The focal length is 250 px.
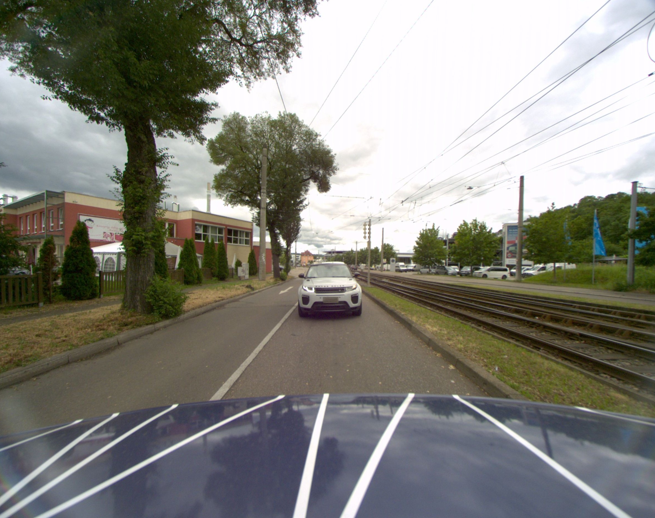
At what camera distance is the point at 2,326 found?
257 inches

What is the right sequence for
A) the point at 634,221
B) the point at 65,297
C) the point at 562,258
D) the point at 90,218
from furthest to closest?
the point at 562,258
the point at 90,218
the point at 634,221
the point at 65,297

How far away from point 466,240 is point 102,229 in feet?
133

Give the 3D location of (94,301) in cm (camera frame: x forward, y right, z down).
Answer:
(972, -905, 166)

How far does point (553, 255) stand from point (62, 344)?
109 feet

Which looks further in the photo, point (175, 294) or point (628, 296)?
point (628, 296)

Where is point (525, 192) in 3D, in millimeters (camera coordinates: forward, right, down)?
(26805, 20824, -6954)

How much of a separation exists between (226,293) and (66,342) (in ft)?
26.7

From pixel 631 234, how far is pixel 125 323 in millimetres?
28207

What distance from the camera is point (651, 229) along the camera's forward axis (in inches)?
660

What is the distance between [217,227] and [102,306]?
804 inches

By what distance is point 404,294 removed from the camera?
48.4 feet

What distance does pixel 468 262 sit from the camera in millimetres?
35552

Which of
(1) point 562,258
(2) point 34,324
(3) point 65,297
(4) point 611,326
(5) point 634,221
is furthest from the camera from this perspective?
(1) point 562,258

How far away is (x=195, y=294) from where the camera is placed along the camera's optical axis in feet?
40.7

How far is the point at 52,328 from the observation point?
5526 millimetres

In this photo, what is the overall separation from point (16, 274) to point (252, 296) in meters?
8.50

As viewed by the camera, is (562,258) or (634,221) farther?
(562,258)

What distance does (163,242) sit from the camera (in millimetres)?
7037

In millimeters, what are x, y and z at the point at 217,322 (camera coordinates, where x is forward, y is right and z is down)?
(7771, -3417, 1976)

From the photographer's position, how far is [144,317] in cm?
647

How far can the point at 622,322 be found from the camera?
27.9 ft

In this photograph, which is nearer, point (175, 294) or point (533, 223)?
point (175, 294)
